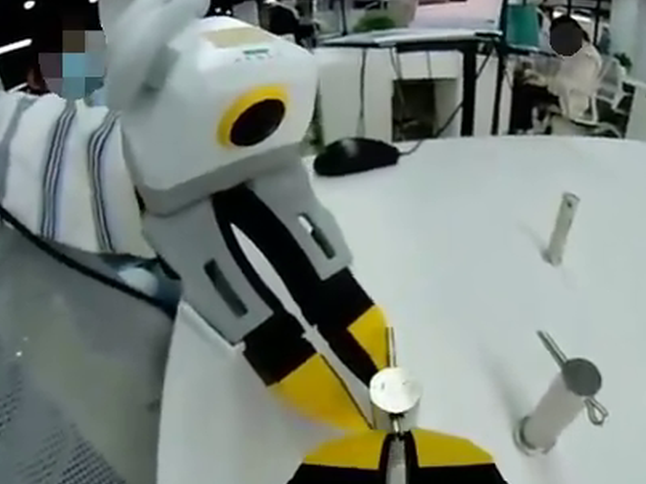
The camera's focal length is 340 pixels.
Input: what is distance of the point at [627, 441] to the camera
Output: 0.107 m
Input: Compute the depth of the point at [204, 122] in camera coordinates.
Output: 0.101 m
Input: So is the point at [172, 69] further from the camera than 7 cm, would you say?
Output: Yes
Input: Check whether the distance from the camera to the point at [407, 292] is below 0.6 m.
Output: Yes
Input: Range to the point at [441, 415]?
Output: 0.158 m
